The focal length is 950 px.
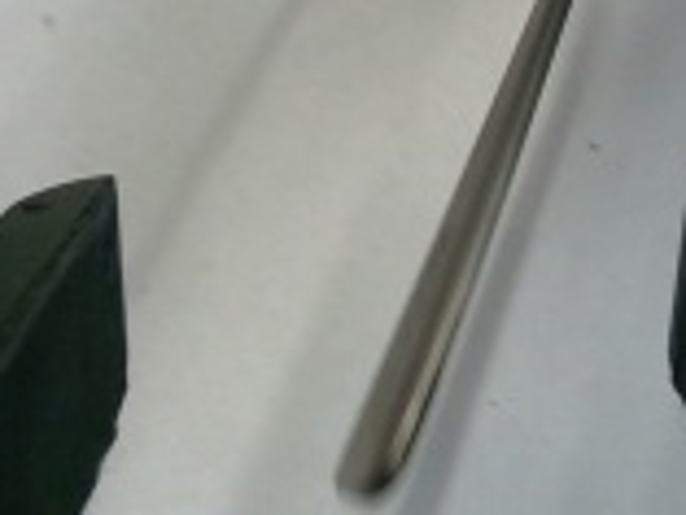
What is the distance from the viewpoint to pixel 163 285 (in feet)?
0.686

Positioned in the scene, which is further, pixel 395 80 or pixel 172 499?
pixel 395 80

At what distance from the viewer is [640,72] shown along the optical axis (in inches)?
9.63

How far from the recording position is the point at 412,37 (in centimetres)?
23.5

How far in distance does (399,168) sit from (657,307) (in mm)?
70

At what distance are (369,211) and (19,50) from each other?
90 mm

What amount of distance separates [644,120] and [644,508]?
94mm

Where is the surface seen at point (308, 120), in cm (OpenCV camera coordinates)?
(-0.8, -3.3, 22.4)

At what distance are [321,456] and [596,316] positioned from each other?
0.238 ft

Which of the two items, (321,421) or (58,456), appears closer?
(58,456)

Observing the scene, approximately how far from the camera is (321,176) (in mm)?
221

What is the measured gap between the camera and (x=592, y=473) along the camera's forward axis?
0.709ft

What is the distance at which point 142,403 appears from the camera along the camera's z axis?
202 millimetres

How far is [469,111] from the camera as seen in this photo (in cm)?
23.3

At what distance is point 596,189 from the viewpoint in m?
0.234

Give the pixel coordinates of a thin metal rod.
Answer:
(474, 229)

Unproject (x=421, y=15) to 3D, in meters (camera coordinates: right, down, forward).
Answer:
(0.020, -0.062, 0.237)
